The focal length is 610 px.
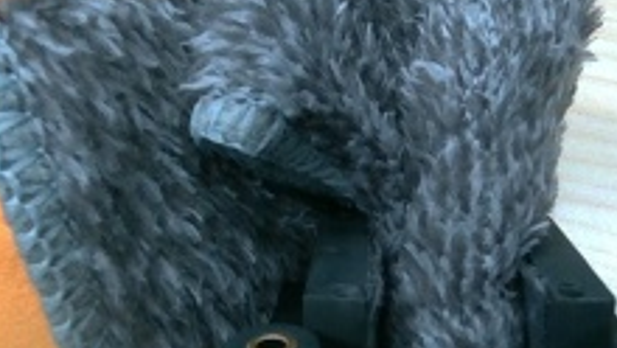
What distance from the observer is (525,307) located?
0.254ft

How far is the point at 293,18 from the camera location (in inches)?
3.54

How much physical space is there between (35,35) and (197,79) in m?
0.022

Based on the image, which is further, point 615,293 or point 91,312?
point 615,293

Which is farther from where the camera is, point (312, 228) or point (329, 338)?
point (312, 228)

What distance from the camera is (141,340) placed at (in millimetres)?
92

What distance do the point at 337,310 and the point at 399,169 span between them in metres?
0.025

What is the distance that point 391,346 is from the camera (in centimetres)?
8.0

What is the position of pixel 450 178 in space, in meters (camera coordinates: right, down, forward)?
(0.019, 0.001, 0.081)

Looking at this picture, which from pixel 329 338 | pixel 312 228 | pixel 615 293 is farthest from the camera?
pixel 615 293

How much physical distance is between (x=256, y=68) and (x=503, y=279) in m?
0.045

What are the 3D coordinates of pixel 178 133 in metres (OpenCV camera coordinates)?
(-0.019, -0.006, 0.092)

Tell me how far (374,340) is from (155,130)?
43 millimetres

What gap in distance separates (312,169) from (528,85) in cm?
3.3

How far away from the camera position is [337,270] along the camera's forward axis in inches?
3.10

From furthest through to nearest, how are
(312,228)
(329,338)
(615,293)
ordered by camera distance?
(615,293) > (312,228) > (329,338)

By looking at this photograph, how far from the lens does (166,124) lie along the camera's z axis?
91 mm

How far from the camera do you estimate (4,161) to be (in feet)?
0.283

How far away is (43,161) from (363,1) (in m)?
0.051

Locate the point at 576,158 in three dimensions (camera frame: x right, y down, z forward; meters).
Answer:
(0.085, -0.005, 0.185)

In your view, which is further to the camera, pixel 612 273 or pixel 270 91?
pixel 612 273

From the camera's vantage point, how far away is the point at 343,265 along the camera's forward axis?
8.0 centimetres

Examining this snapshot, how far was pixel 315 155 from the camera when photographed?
0.090 metres
